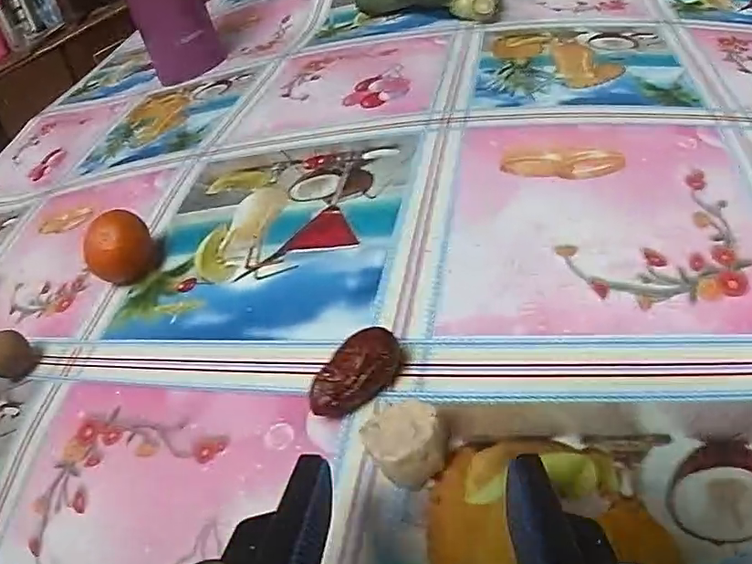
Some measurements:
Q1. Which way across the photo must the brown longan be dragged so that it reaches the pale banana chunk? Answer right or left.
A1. right

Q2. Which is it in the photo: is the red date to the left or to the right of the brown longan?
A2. right

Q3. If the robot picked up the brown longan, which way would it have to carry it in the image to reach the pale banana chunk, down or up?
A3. down

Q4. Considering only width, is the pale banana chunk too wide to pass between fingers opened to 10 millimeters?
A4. yes

